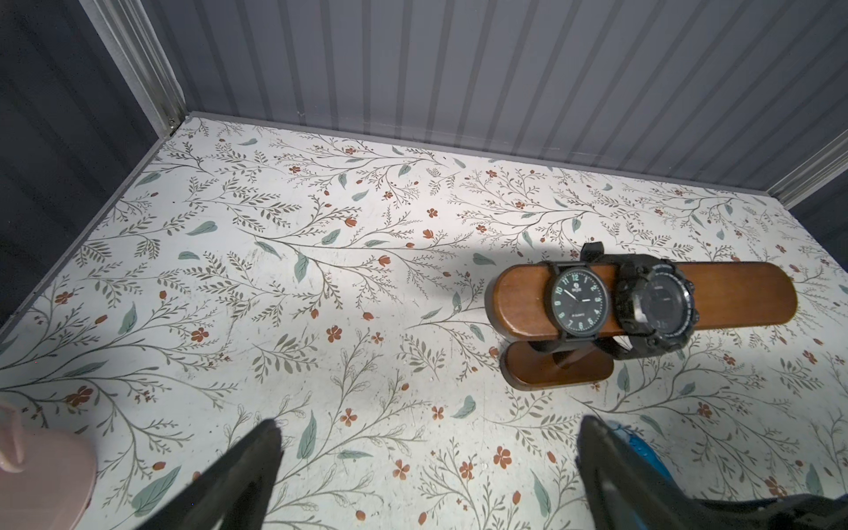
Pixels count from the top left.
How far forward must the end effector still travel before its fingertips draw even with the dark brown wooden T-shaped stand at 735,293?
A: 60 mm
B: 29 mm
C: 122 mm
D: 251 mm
C
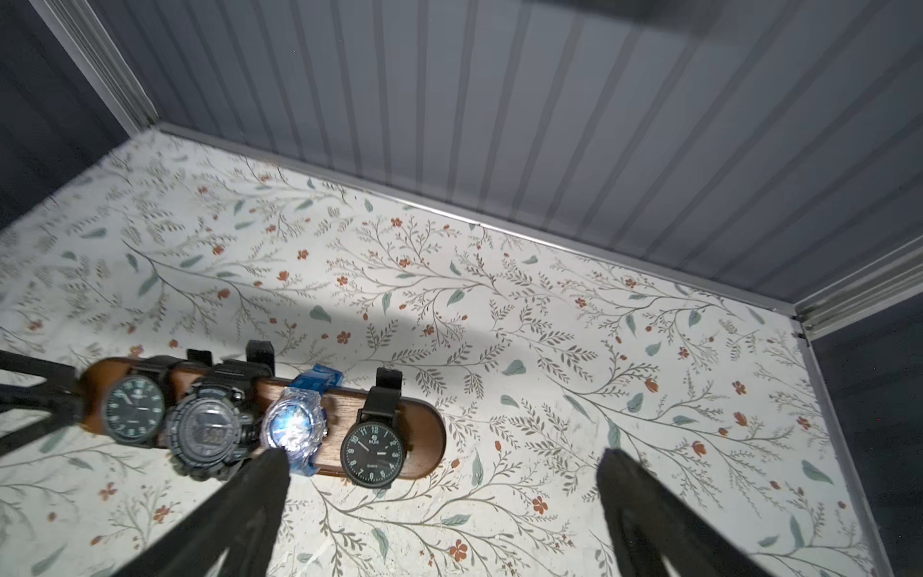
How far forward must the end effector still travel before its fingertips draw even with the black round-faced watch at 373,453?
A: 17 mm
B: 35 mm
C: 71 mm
C
